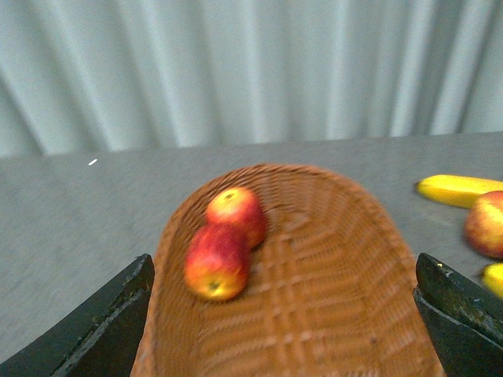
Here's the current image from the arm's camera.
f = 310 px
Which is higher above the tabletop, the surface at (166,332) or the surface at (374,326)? The surface at (166,332).
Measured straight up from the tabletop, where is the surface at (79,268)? Approximately 0.0 cm.
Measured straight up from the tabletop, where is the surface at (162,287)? Approximately 5.8 cm.
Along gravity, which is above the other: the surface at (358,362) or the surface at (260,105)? The surface at (260,105).
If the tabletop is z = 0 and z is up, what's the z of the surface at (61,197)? Approximately 0.0 cm.
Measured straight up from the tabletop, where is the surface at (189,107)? Approximately 6.7 cm.
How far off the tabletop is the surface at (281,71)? Approximately 11.6 cm.
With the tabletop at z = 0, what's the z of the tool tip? Approximately 21.0 cm.
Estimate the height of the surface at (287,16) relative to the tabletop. Approximately 20.2 cm.
